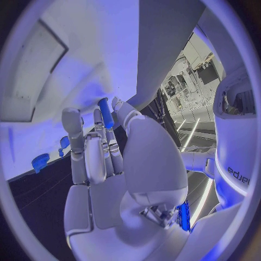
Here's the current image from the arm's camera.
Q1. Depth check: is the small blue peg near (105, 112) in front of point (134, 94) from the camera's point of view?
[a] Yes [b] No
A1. a

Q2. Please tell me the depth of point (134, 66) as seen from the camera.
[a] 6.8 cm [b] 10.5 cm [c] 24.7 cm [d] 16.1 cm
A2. b

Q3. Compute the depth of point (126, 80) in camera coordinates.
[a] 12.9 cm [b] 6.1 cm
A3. a

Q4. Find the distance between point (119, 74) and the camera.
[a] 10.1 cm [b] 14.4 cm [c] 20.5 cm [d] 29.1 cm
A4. a

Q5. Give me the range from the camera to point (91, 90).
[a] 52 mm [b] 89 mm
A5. b

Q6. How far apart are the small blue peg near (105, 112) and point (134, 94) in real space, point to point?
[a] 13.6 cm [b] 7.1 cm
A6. a

